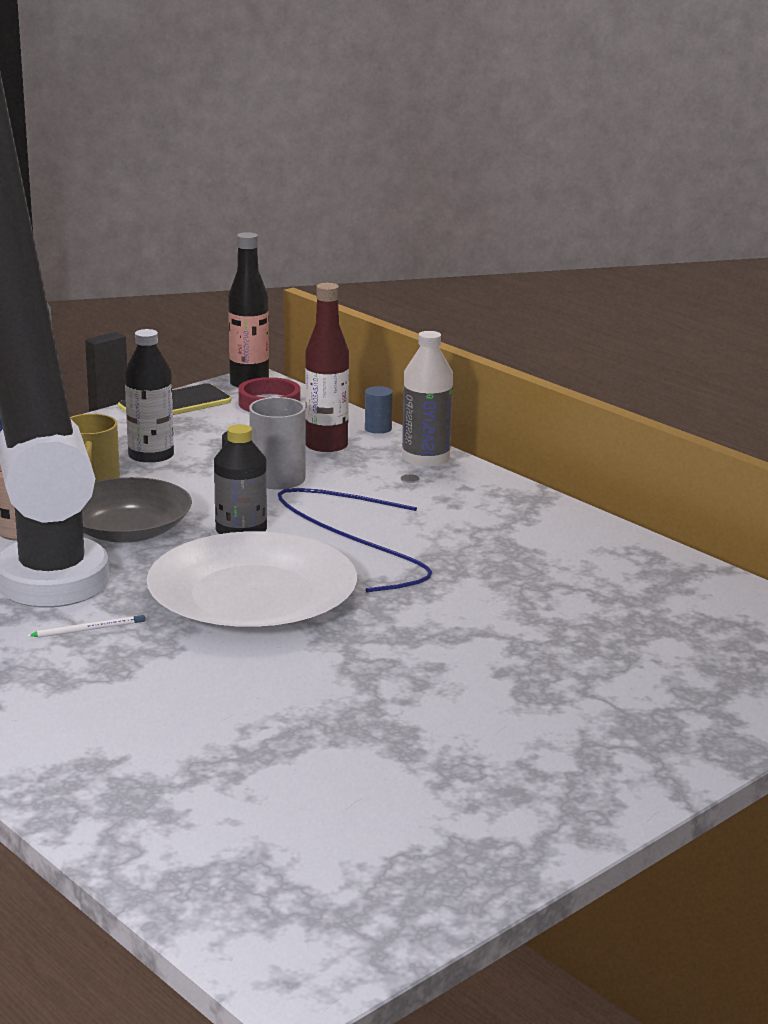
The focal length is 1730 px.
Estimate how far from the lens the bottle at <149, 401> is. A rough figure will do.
2.3 m
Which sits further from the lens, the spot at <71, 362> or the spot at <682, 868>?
the spot at <71, 362>
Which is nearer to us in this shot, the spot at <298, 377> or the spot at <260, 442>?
the spot at <260, 442>
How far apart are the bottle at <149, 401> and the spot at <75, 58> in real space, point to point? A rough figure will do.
3.3 m
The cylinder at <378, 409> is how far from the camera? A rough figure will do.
2.5 m
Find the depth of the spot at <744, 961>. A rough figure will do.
2.4 m
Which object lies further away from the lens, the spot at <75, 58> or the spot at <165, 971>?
the spot at <75, 58>
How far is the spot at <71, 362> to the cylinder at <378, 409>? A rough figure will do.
2.8 m
